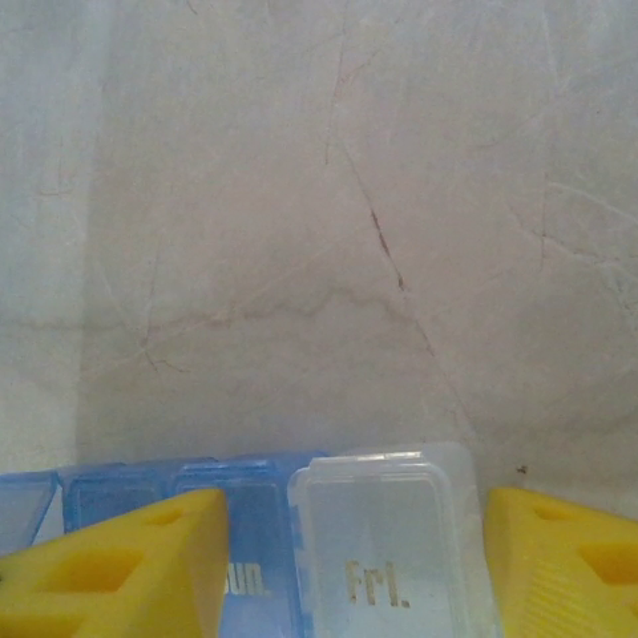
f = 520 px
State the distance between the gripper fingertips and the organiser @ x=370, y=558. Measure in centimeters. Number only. 0.7
